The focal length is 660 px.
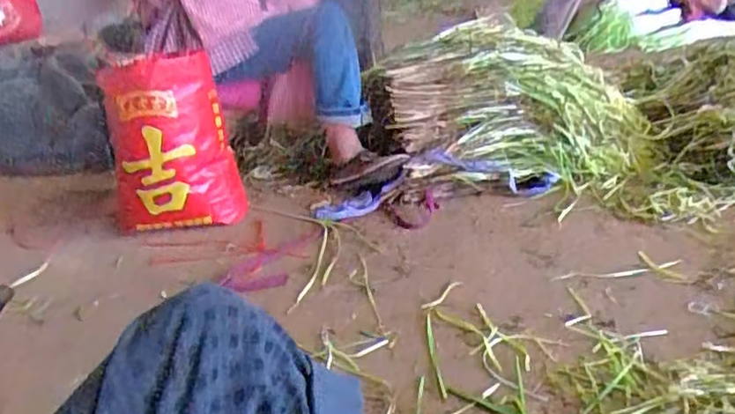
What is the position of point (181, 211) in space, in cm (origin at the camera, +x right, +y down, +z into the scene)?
(-41.0, 1.1, 145.9)

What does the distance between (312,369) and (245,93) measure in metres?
1.32

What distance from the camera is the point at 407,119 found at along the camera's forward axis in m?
1.59

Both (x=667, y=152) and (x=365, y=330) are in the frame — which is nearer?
(x=365, y=330)

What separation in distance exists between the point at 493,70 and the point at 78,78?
4.726ft

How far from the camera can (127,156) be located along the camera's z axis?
1.44m

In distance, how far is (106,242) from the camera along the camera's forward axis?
147.2 centimetres

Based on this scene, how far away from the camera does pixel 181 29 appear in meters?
1.71

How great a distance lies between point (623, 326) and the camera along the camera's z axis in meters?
1.03

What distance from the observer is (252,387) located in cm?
48.0

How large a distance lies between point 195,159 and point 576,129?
892mm

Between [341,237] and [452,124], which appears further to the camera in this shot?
[452,124]

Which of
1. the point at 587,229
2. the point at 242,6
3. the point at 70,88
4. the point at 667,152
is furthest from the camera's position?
the point at 70,88

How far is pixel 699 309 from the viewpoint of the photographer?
3.492ft

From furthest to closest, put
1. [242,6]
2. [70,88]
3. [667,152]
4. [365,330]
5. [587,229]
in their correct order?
1. [70,88]
2. [242,6]
3. [667,152]
4. [587,229]
5. [365,330]

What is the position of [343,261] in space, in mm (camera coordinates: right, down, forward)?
(-48, 107, 1303)

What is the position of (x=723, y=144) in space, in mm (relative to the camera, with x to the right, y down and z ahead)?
(780, -138, 1444)

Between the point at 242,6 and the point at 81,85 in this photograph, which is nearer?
the point at 242,6

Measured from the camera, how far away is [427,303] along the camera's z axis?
3.749 feet

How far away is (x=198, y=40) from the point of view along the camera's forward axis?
5.613 ft

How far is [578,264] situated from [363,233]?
0.45 m

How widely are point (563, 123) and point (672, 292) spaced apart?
1.883 ft

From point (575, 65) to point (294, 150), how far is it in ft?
2.51
